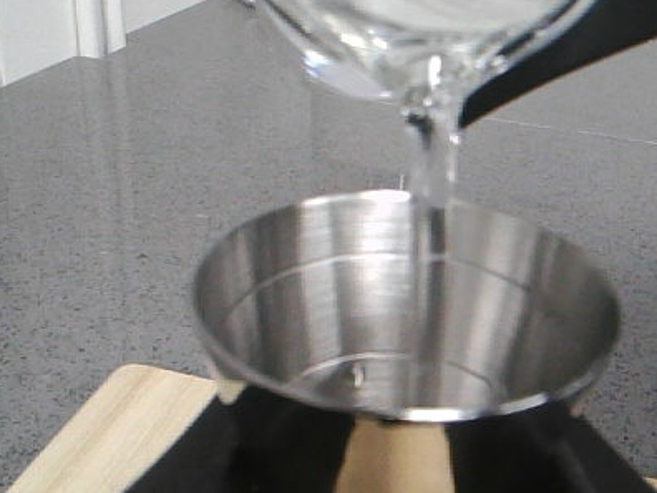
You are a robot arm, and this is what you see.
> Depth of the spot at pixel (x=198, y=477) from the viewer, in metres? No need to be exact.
0.09 metres.
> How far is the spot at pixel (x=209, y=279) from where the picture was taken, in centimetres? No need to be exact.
10 centimetres.
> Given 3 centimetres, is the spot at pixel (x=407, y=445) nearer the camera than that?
No.
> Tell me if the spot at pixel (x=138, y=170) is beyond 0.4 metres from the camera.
Yes.
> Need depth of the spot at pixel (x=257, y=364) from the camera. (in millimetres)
105 millimetres.
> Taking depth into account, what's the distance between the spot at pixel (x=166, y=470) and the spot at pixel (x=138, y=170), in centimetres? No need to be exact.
55 centimetres.
